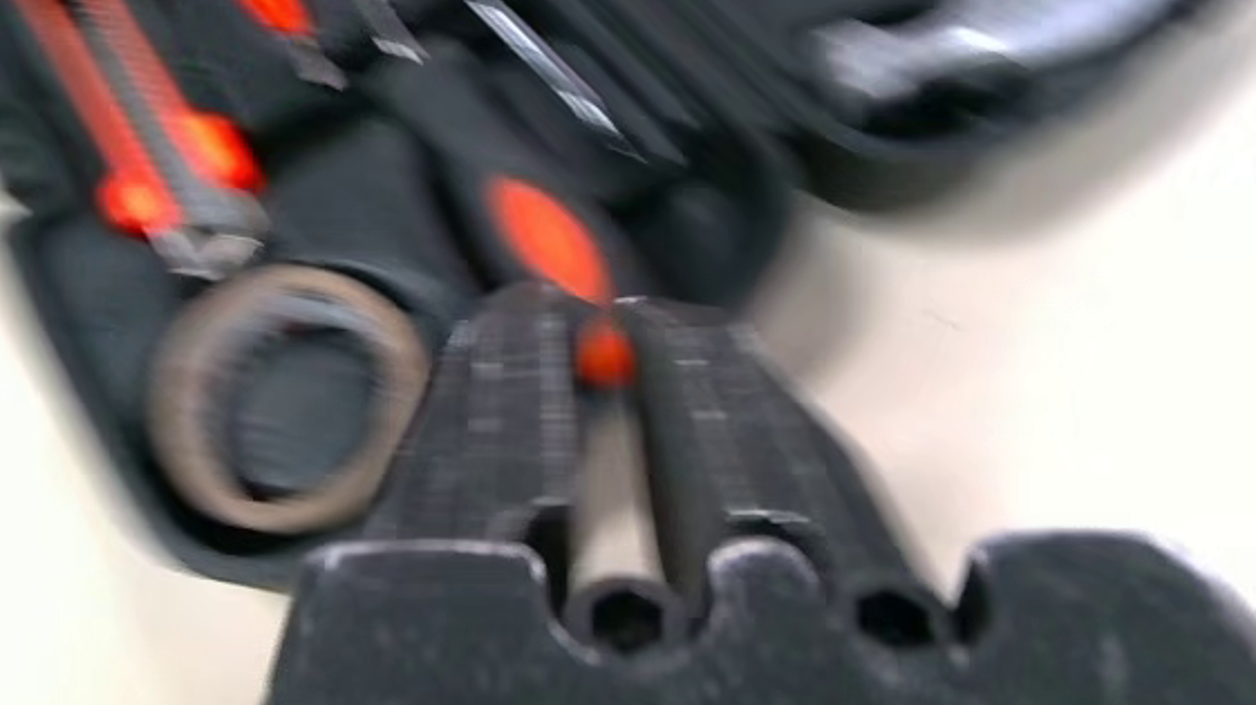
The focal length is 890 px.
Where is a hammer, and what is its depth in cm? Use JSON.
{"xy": [1028, 5], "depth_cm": 18.8}
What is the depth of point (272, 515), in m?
0.157
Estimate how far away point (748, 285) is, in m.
0.171
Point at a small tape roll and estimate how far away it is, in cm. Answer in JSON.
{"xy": [229, 327], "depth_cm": 17.9}
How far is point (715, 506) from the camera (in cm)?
6.7
